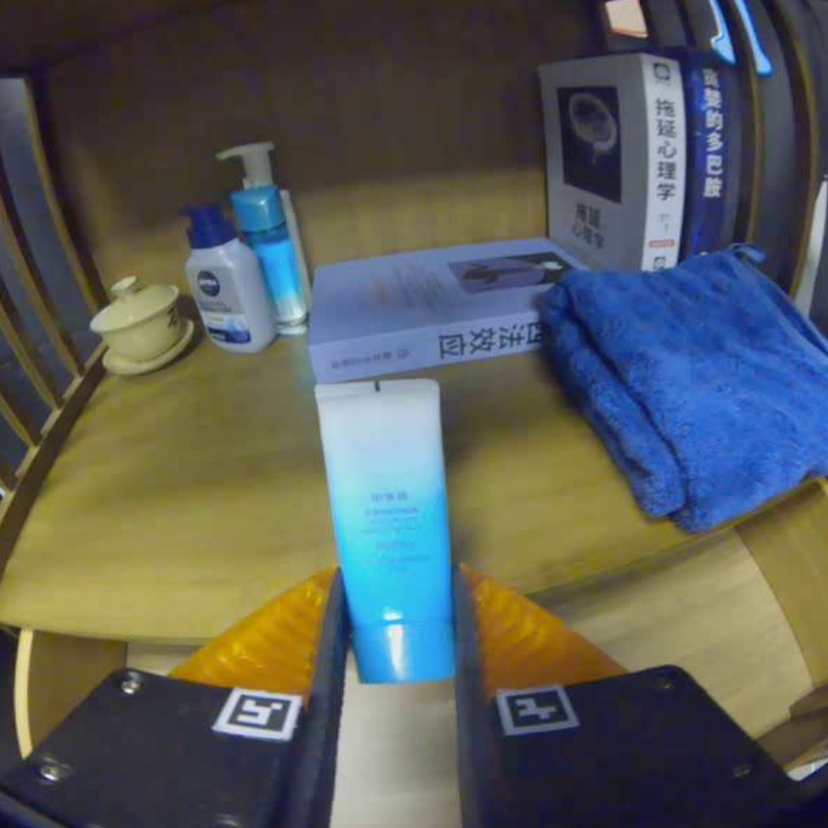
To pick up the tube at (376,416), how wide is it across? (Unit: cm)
3.3 cm.
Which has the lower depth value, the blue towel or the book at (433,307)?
The blue towel.
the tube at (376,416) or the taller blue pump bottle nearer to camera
The tube.
